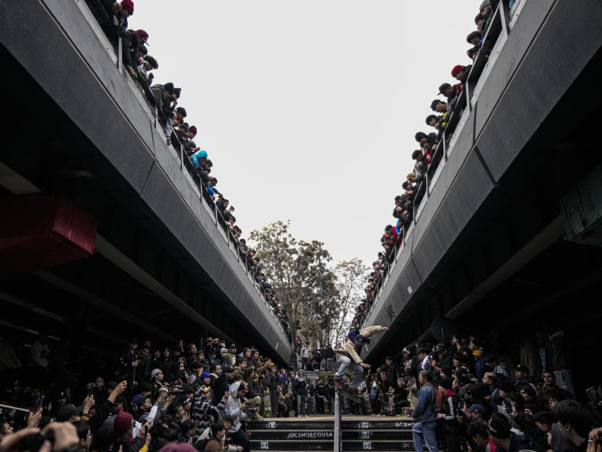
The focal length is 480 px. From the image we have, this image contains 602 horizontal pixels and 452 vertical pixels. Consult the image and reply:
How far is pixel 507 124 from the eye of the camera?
23.2 feet

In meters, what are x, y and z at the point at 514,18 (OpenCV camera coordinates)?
(3.25, -3.14, 7.25)

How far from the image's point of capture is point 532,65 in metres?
6.18

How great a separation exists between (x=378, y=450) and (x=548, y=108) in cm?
787

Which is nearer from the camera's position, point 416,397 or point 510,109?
point 510,109

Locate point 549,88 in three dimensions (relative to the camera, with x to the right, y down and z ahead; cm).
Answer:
(307, -170, 590)

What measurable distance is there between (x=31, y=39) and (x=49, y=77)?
0.47 m

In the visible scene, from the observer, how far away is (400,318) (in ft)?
66.5

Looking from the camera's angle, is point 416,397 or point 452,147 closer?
point 452,147

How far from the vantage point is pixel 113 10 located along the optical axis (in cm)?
814

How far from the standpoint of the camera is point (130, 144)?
26.3 feet

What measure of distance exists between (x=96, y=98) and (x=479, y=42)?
6938 mm

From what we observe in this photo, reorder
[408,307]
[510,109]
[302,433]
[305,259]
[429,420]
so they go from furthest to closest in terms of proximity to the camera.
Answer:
1. [305,259]
2. [408,307]
3. [302,433]
4. [429,420]
5. [510,109]

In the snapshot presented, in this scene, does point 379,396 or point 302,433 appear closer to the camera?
point 302,433

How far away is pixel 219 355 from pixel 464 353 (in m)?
8.47

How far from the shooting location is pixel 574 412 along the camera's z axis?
458 cm

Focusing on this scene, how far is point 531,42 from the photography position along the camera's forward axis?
619 cm

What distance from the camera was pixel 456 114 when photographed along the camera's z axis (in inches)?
413

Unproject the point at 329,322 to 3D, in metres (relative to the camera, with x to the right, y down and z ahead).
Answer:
(2.74, 9.12, 45.21)

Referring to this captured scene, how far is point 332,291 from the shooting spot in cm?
4287

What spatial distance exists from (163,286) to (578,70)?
437 inches

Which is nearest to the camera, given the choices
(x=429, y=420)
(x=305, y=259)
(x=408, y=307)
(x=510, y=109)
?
(x=510, y=109)

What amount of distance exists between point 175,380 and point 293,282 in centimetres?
2943
